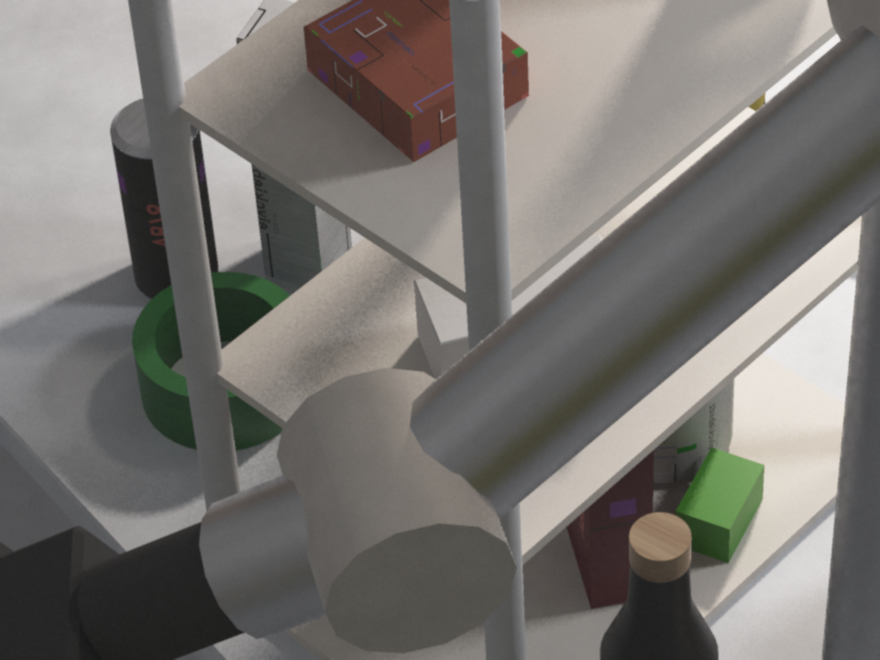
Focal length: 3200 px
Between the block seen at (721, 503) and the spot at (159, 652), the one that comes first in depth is the spot at (159, 652).
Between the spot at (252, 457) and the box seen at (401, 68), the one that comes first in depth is the box seen at (401, 68).
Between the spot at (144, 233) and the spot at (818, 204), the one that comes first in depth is the spot at (818, 204).
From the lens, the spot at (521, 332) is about 1.18 m away.
